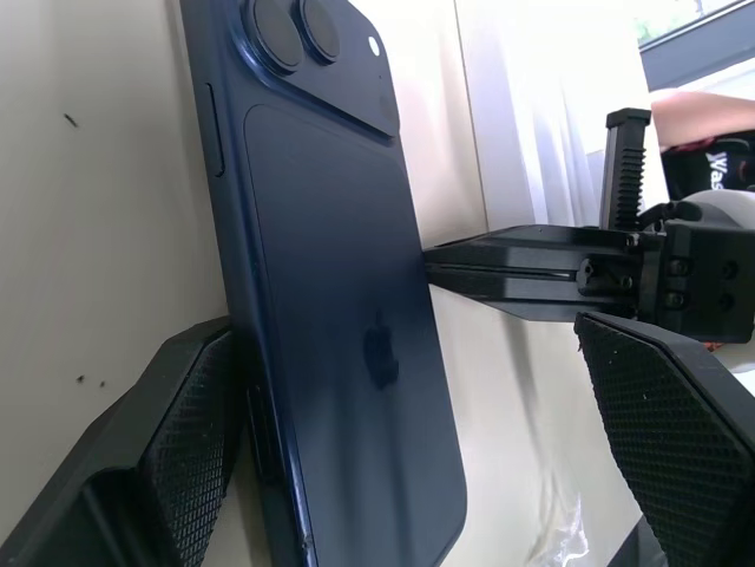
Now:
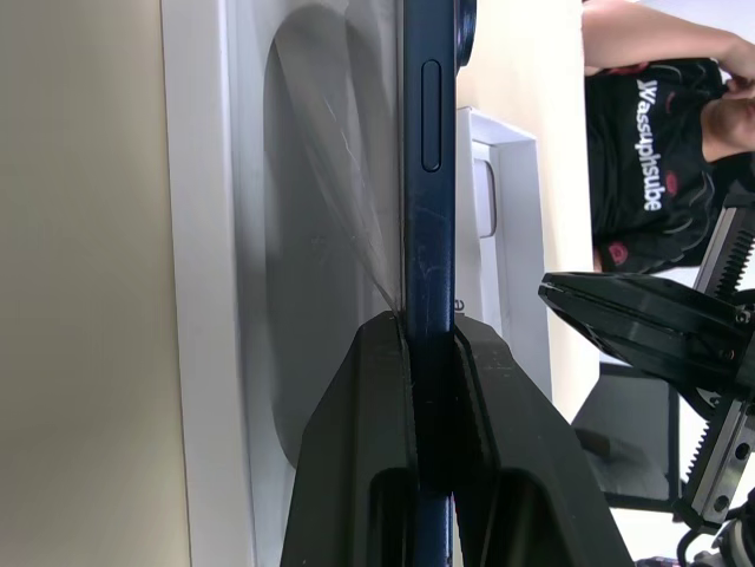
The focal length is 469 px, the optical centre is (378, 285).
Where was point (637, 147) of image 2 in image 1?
hidden
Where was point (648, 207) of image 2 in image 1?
hidden
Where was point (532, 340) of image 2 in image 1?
hidden
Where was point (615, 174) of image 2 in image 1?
hidden
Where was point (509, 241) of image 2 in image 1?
hidden
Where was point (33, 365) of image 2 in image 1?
[456, 218]
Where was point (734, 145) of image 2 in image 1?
out of view
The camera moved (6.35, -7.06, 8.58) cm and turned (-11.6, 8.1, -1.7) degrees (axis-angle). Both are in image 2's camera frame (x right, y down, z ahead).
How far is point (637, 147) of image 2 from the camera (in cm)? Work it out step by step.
In image 1: hidden, so can't triangulate
Depth by eye ≈ 96.2 cm
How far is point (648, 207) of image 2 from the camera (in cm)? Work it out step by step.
In image 1: hidden, so can't triangulate
Depth by eye ≈ 98.3 cm
